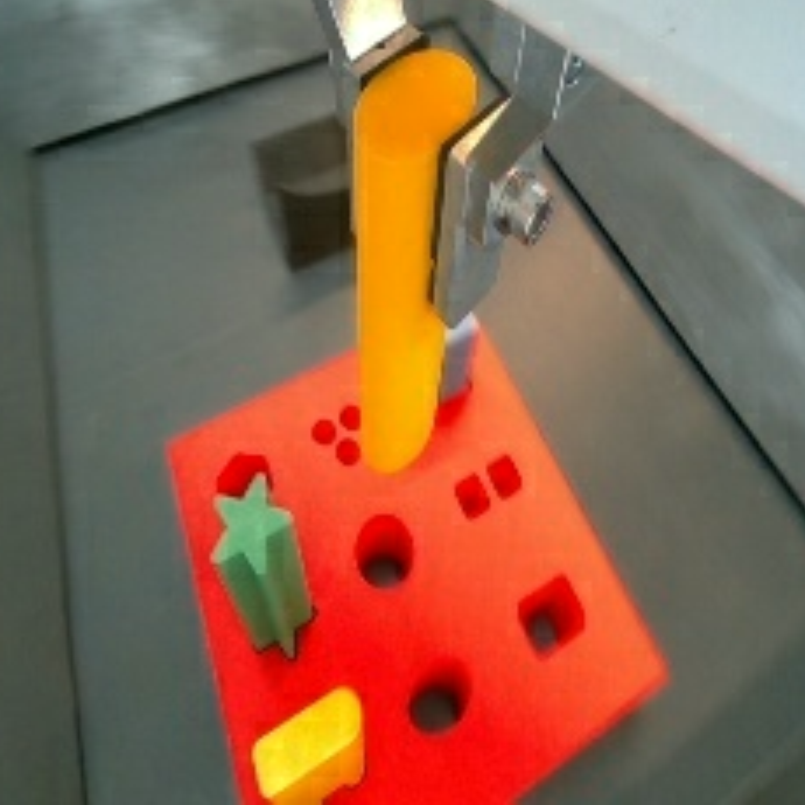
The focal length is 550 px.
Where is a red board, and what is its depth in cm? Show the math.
Position in the image: (495, 551)
Edge pixels: (217, 682), (574, 504)
Apparent size = sqrt((574 - 217)^2 + (682 - 504)^2) = 399 px
Actual size ≈ 22.8 cm
Distance = focal length * actual size / apparent size = 550 * 22.8 / 399 = 31.4 cm
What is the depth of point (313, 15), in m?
0.633
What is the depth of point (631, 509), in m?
0.402
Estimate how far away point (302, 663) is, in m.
0.305
